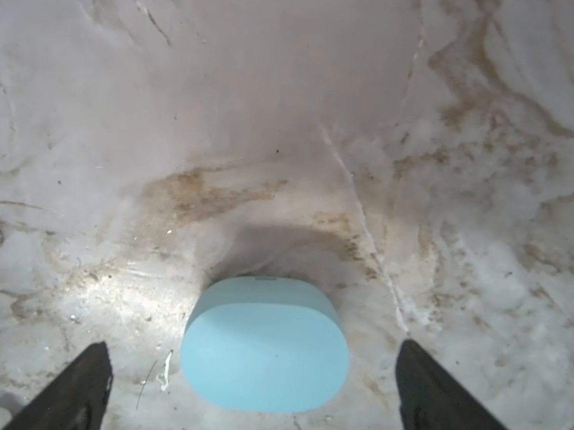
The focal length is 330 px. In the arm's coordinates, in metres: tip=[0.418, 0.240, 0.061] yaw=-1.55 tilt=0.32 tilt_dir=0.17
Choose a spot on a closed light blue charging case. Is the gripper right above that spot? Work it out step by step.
Closed light blue charging case: at (263, 346)
Where the gripper would land: (258, 324)
Gap right in the image ≈ 0.002 m
Gap up in the image ≈ -0.007 m
Image right, in the arm's axes = (cos(yaw), sin(yaw)) = (cos(-1.55), sin(-1.55)) = (0.021, -1.000)
Image up, in the arm's axes = (-sin(yaw), cos(yaw)) = (1.000, 0.021)
Move = gap right * image right + gap up * image up = 0.002 * (0.021, -1.000) + (-0.007) * (1.000, 0.021) = (-0.007, -0.002) m
Goal = tip + move = (0.418, 0.240) + (-0.007, -0.002) = (0.411, 0.238) m
Length of the move = sqrt((-0.007)^2 + (-0.002)^2) = 0.007 m
Lined up (within 0.02 m)? 0.007 < 0.02, so yes
